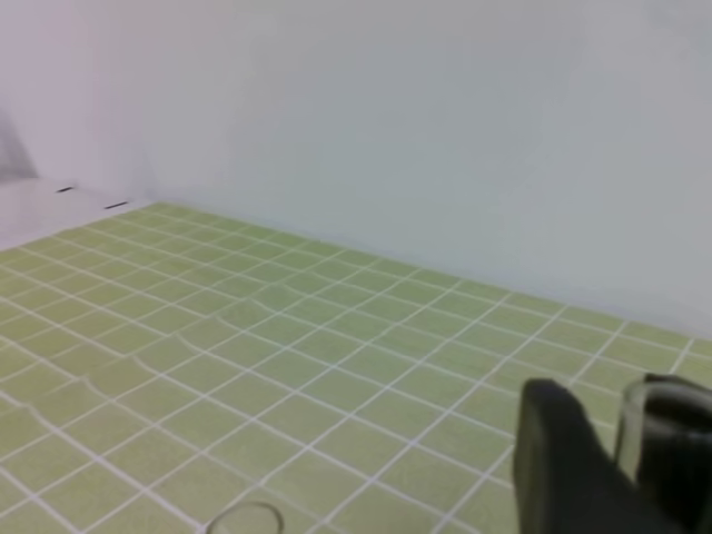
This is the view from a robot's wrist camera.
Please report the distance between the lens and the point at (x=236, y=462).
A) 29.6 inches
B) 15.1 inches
B) 15.1 inches
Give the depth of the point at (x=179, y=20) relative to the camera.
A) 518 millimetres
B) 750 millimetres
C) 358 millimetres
B) 750 millimetres
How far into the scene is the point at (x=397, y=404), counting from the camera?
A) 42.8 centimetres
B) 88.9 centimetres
A) 42.8 centimetres
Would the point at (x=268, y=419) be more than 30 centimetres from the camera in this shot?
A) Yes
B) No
A) Yes
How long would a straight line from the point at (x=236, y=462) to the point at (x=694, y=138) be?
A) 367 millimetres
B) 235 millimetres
A) 367 millimetres
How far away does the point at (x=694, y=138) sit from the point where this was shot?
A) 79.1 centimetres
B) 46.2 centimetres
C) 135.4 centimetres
B) 46.2 centimetres
